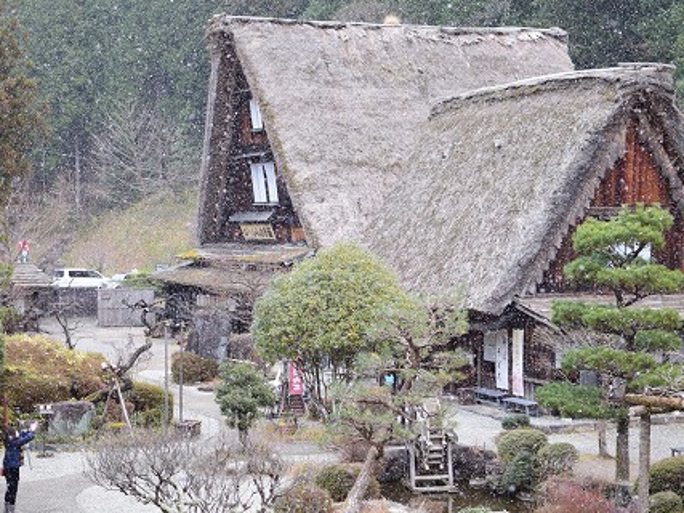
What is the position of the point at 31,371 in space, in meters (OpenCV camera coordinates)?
(-5.32, 1.96, 21.21)

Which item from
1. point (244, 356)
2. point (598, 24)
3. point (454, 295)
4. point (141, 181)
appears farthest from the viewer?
point (141, 181)

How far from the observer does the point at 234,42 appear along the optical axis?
1230 inches

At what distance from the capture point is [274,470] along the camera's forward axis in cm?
1295

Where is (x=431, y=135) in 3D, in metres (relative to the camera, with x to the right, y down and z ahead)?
(2.12, -2.86, 28.94)

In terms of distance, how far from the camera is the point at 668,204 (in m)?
23.4

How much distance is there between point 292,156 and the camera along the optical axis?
2892 cm

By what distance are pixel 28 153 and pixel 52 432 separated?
42.5 metres

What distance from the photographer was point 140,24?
6046 centimetres

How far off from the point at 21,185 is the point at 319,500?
125 feet

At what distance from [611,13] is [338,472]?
29.7 meters

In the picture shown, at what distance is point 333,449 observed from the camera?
17.2m

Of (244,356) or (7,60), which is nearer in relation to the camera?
(244,356)

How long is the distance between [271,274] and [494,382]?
7.16 metres

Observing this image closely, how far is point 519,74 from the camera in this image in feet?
109

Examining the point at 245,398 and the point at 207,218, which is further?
the point at 207,218

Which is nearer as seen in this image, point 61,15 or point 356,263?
point 356,263

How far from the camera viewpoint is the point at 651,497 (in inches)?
589

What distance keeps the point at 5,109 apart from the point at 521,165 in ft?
54.2

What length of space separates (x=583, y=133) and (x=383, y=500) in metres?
9.36

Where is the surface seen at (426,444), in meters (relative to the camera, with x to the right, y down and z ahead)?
(1.19, 2.63, 17.11)

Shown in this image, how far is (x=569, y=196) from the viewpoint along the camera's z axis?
22.0 metres

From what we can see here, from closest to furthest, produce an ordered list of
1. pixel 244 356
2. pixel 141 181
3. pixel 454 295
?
pixel 454 295 < pixel 244 356 < pixel 141 181
